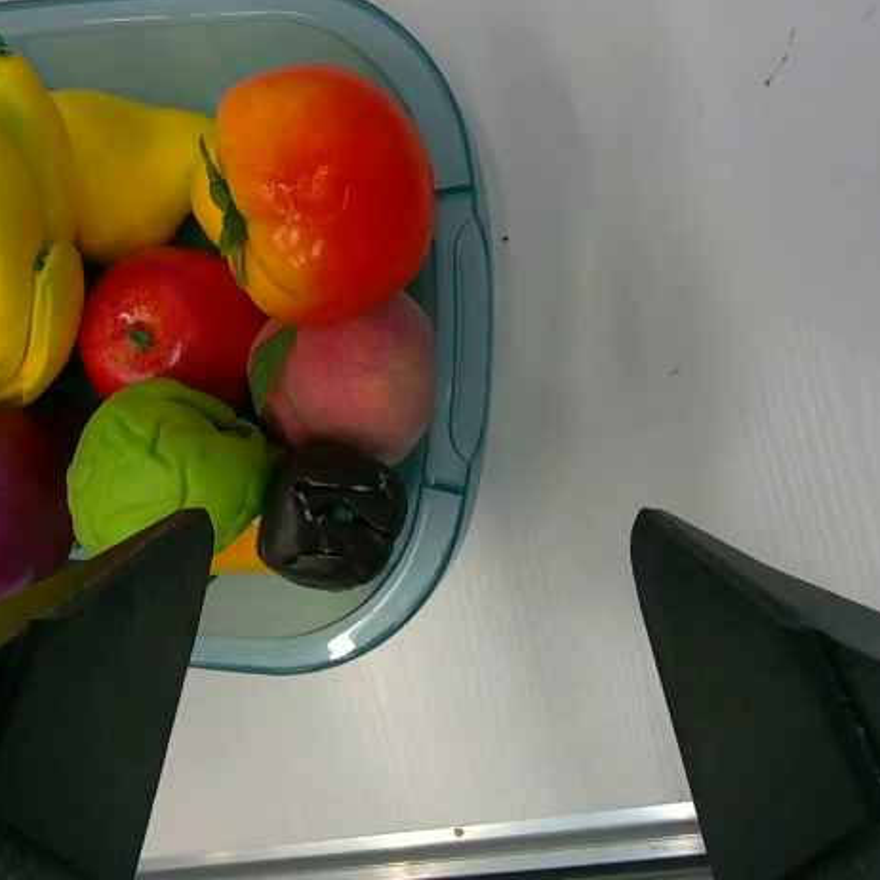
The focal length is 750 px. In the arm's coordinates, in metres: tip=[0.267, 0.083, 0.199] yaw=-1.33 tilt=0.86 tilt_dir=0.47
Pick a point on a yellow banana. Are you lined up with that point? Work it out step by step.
Yellow banana: pixel (10, 90)
Where the gripper would land if lowered vertically: (530, 459)
Error right in the image ≈ -0.143 m
Error up in the image ≈ 0.123 m
Image right, in the arm's axes = (cos(yaw), sin(yaw)) = (cos(-1.33), sin(-1.33)) = (0.238, -0.971)
Image up, in the arm's axes = (-sin(yaw), cos(yaw)) = (0.971, 0.238)
Move = error right * image right + error up * image up = -0.143 * (0.238, -0.971) + 0.123 * (0.971, 0.238) = (0.085, 0.168) m
Target = tip + move = (0.267, 0.083) + (0.085, 0.168) = (0.352, 0.251) m
Length of the move = sqrt(0.085^2 + 0.168^2) = 0.188 m
Lined up (within 0.02 m)? 0.188 >= 0.02, so no
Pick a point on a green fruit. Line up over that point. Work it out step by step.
Green fruit: pixel (162, 450)
Where the gripper would land if lowered vertically: (530, 459)
Error right in the image ≈ -0.104 m
Error up in the image ≈ 0.011 m
Image right, in the arm's axes = (cos(yaw), sin(yaw)) = (cos(-1.33), sin(-1.33)) = (0.238, -0.971)
Image up, in the arm's axes = (-sin(yaw), cos(yaw)) = (0.971, 0.238)
Move = error right * image right + error up * image up = -0.104 * (0.238, -0.971) + 0.011 * (0.971, 0.238) = (-0.014, 0.104) m
Target = tip + move = (0.267, 0.083) + (-0.014, 0.104) = (0.253, 0.187) m
Length of the move = sqrt((-0.014)^2 + 0.104^2) = 0.105 m
Lined up to begin with (within 0.02 m)? 0.105 >= 0.02, so no
